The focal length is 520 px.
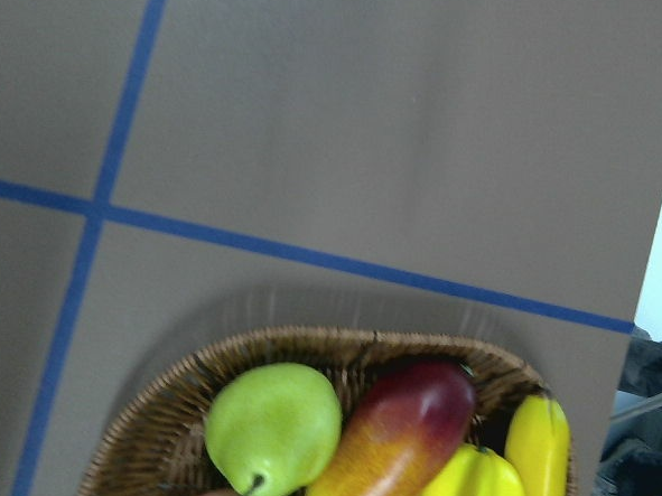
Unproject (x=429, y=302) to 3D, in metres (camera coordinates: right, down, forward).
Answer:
(0.070, 0.039, 0.365)

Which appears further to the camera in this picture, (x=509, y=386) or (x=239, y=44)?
(x=509, y=386)

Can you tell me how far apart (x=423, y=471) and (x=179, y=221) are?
20.8 centimetres

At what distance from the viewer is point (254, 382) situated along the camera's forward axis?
284mm

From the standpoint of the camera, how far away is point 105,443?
0.277 meters

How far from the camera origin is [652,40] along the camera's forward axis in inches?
15.77

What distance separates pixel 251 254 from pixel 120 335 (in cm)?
9.2

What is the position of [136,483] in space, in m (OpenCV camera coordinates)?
(-0.113, 0.137, 0.301)

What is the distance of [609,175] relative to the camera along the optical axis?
397 mm

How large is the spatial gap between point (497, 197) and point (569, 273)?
85 millimetres

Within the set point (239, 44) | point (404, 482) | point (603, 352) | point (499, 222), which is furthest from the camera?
point (603, 352)

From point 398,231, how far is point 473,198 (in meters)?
0.062

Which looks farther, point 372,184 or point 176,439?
point 372,184

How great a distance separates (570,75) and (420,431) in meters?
0.282

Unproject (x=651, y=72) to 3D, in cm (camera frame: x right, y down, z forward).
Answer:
(25.3, -13.9, 40.2)

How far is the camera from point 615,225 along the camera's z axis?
401 millimetres

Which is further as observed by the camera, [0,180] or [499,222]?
[499,222]

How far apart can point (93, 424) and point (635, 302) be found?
0.405 metres

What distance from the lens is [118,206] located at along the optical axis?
0.312m

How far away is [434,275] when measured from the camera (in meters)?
0.365

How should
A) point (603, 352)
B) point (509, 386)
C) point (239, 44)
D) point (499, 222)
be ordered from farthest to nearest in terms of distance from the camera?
point (603, 352), point (499, 222), point (509, 386), point (239, 44)

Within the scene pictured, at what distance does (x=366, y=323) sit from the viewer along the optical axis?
35.4cm

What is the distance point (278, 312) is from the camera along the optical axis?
13.33 inches
